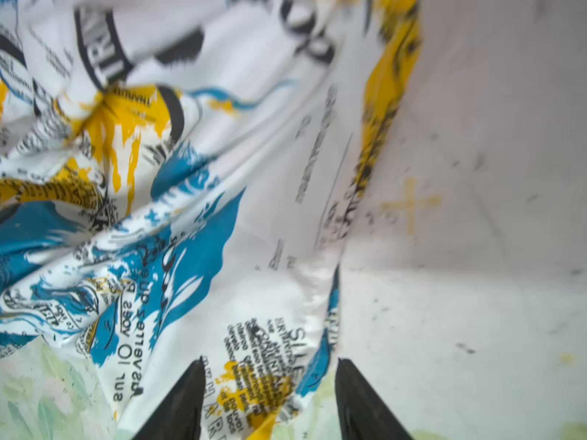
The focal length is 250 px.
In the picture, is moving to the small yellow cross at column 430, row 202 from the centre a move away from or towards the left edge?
away from
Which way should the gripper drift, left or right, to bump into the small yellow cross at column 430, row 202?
right
